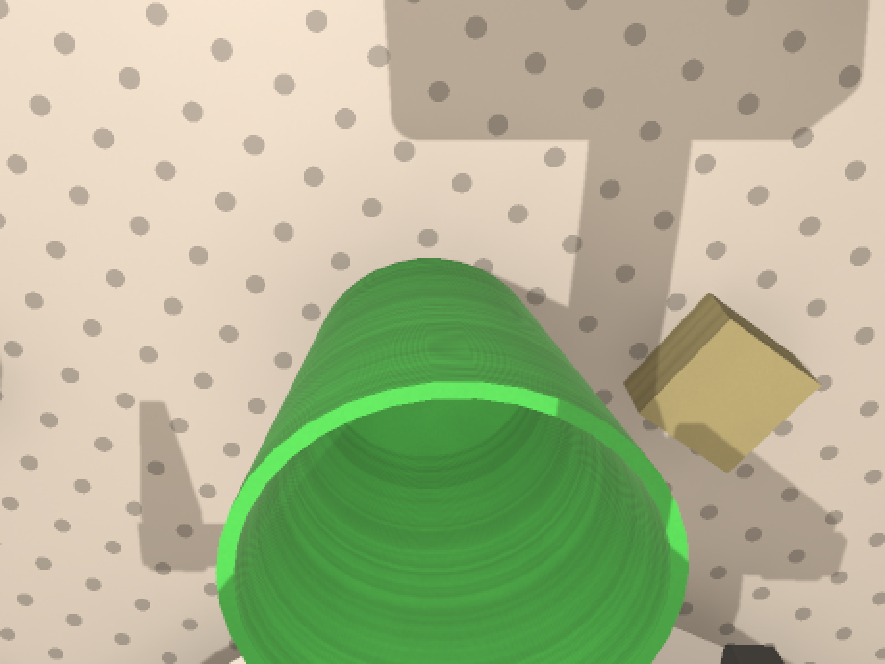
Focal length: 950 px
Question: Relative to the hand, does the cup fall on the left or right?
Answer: Right.

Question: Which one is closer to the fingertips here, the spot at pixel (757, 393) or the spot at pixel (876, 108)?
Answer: The spot at pixel (757, 393).

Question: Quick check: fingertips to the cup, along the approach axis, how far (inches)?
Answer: 3.7 in.

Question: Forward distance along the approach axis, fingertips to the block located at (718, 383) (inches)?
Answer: 4.2 in.

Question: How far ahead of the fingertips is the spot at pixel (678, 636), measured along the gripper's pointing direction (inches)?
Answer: 4.2 in.

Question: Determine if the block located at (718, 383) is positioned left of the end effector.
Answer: Nope.

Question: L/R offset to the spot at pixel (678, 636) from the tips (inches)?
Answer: 3.5 in to the right.

